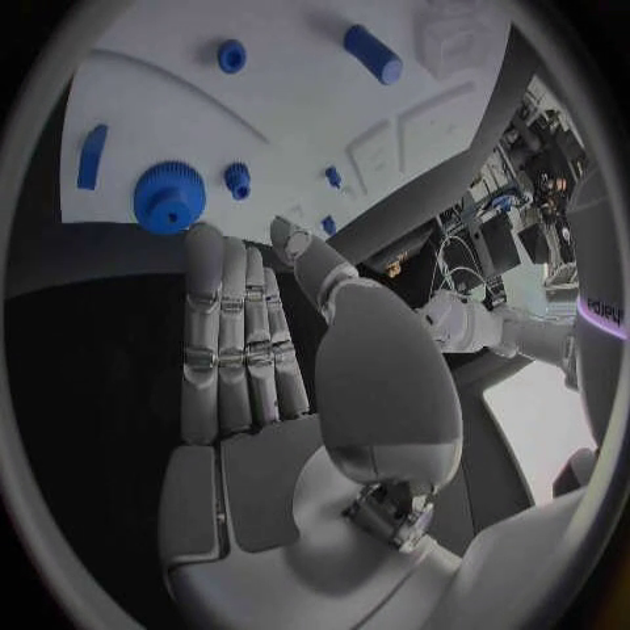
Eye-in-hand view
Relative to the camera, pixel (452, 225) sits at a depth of 0.89 m.
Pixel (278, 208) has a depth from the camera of 0.20 m.
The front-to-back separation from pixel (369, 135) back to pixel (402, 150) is 0.03 m.
